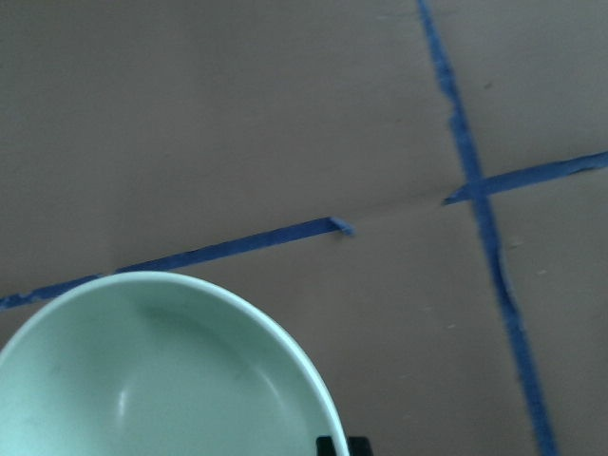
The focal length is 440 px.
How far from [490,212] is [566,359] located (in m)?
0.092

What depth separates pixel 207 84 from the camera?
11.87 inches

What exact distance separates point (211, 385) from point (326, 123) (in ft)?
0.556

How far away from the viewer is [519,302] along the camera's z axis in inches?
9.86

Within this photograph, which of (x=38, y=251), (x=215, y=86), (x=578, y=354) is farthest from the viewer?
(x=38, y=251)

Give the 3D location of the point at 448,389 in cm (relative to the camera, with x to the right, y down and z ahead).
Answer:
(8.5, 9.7, 26.1)

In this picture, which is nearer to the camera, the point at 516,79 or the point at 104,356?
the point at 104,356

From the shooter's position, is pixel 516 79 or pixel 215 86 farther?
pixel 215 86

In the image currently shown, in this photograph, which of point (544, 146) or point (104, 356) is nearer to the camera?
point (104, 356)

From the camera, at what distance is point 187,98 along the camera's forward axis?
305mm

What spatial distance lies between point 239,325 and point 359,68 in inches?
6.83

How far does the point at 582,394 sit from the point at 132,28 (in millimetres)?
374

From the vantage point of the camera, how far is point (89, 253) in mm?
327

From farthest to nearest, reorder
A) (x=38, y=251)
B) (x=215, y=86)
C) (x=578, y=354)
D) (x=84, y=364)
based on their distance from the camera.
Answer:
(x=38, y=251)
(x=215, y=86)
(x=578, y=354)
(x=84, y=364)

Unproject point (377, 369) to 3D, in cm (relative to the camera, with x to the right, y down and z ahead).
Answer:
(4.5, 8.8, 27.2)

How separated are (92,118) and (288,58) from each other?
0.155m

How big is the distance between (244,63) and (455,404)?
0.253m

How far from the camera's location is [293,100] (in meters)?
0.286

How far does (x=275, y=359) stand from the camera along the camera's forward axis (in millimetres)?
202

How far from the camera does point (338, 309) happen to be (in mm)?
278

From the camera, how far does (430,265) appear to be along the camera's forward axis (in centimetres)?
26.3

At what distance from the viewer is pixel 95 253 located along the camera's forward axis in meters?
0.326

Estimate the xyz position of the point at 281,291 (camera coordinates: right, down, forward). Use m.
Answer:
(-0.015, 0.042, 0.288)
